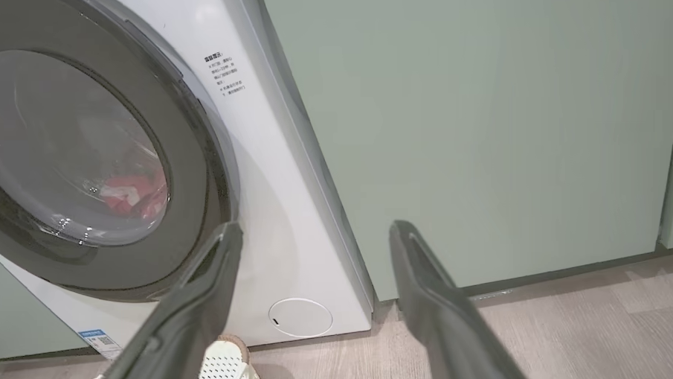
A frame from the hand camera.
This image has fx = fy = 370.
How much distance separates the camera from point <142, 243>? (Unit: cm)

56.9

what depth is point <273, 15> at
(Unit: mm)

408

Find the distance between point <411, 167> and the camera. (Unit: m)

0.504

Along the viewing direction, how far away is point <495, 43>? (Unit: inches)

16.5

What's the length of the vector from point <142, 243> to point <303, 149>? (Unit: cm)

31.5

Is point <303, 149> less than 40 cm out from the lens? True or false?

false

